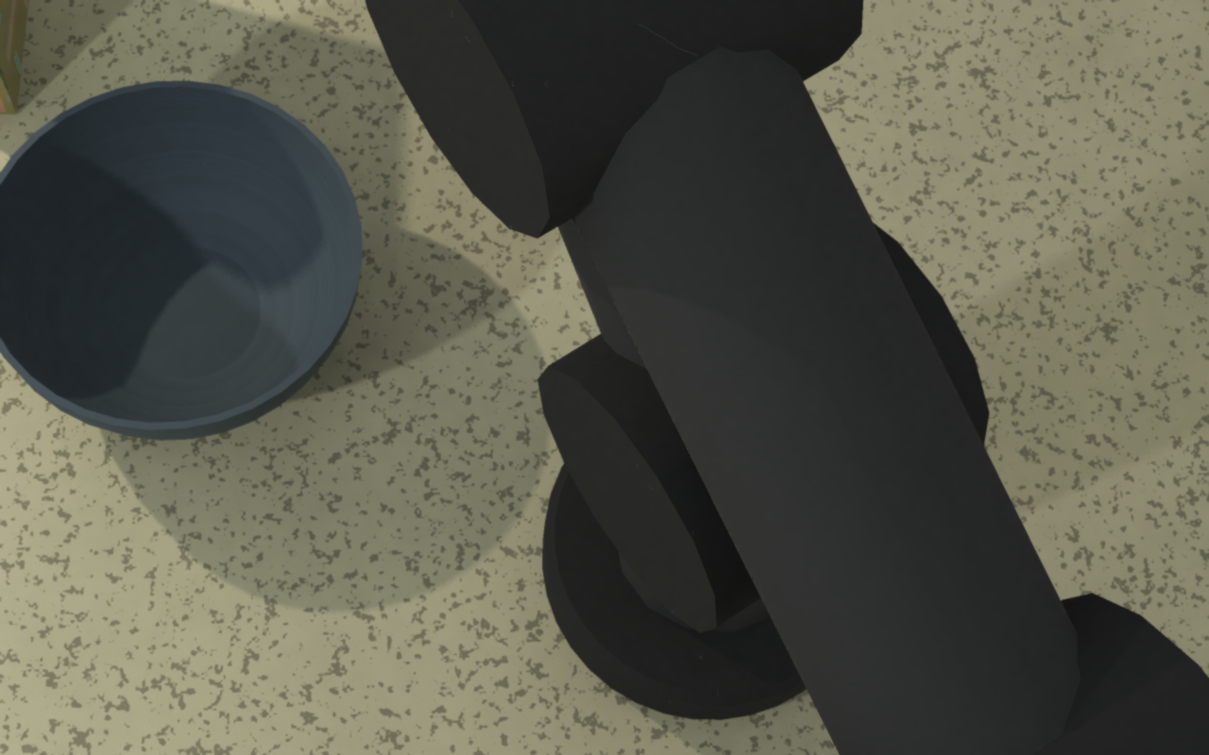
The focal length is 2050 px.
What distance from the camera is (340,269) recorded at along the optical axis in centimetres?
86.4

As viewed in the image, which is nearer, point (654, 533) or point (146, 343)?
point (654, 533)

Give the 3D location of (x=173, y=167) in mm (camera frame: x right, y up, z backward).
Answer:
(-188, 91, -890)

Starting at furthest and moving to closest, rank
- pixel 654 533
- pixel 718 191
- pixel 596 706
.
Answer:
pixel 596 706 > pixel 654 533 > pixel 718 191

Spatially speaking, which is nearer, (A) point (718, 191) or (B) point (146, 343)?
(A) point (718, 191)

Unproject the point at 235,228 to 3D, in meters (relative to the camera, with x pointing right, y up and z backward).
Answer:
(-0.162, 0.065, -0.900)

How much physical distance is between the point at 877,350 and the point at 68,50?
1.635 feet

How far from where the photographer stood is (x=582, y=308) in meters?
0.905

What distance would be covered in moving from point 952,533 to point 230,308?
41.0cm

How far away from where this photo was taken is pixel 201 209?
2.950 feet

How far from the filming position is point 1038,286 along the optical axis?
923 mm

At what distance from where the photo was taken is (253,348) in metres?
0.883

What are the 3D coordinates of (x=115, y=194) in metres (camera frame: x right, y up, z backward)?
(-0.212, 0.079, -0.887)

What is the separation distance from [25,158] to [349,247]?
13.7 cm

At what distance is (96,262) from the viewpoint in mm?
888

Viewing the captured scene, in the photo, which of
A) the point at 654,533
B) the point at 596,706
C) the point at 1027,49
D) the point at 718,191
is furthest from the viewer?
the point at 1027,49

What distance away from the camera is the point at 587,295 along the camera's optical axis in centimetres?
66.4

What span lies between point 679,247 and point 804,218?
0.120 feet

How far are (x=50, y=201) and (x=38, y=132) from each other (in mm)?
36

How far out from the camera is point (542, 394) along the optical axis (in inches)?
27.81

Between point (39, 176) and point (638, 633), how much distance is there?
31.5 centimetres

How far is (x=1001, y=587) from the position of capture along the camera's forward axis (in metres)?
0.587
